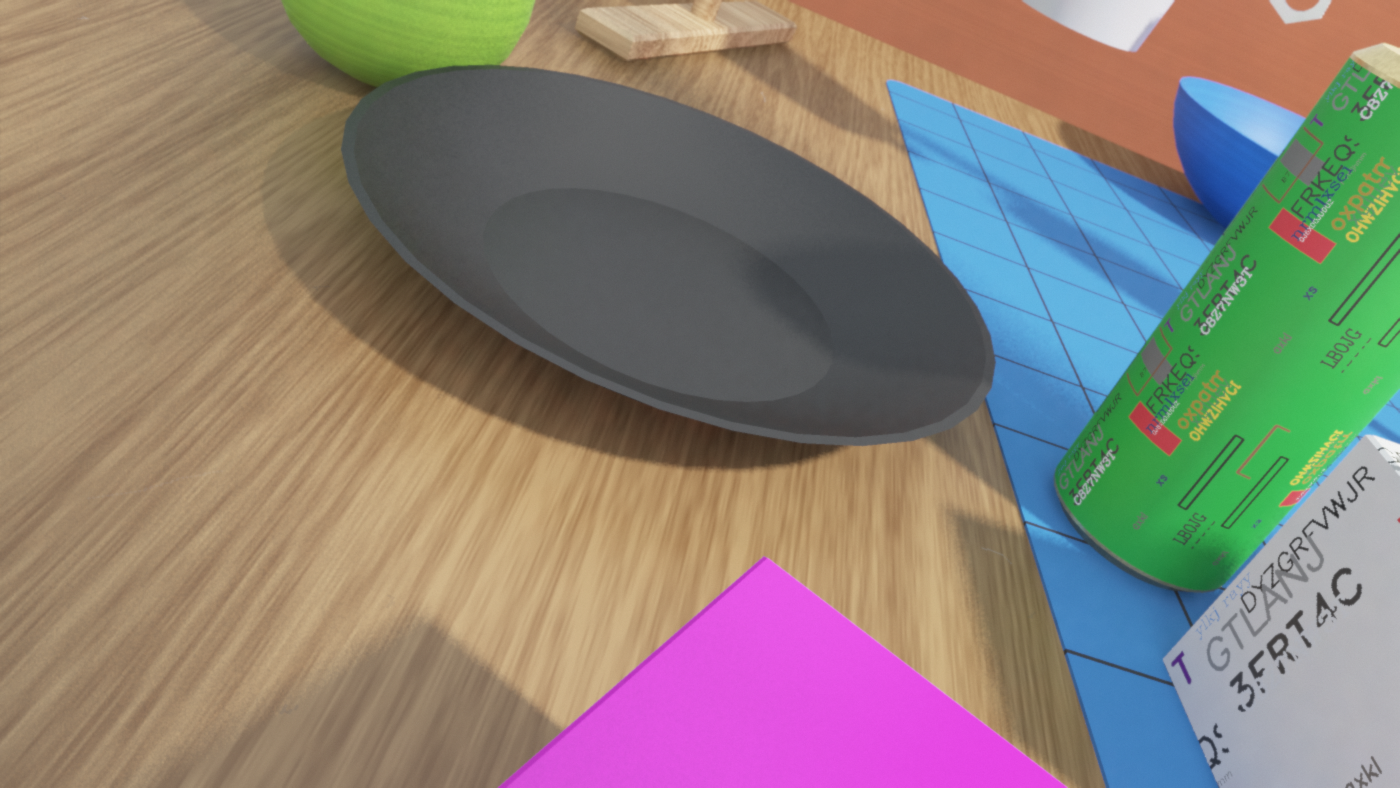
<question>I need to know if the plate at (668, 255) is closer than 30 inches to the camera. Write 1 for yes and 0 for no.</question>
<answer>1</answer>
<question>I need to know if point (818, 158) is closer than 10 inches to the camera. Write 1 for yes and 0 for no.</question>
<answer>0</answer>
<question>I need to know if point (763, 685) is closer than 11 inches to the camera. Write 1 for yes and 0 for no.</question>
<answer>1</answer>
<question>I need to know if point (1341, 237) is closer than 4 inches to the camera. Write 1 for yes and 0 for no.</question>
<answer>0</answer>
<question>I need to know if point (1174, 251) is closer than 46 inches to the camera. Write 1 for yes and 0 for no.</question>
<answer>1</answer>
